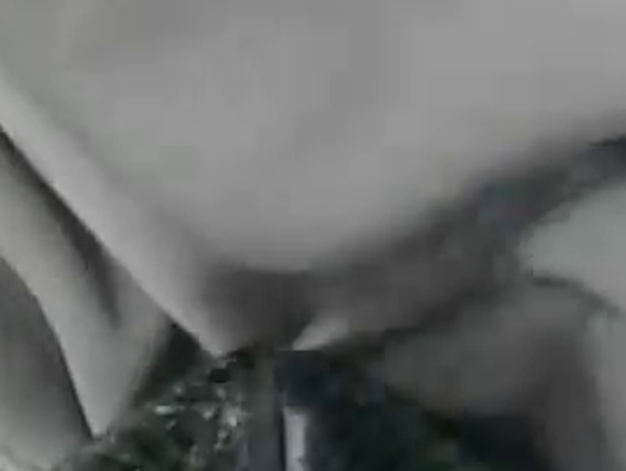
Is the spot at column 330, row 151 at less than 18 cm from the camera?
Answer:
yes
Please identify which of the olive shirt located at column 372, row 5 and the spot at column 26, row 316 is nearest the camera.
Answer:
The olive shirt located at column 372, row 5 is the nearer one.
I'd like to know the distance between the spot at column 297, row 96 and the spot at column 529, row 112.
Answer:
Roughly 2.6 cm.
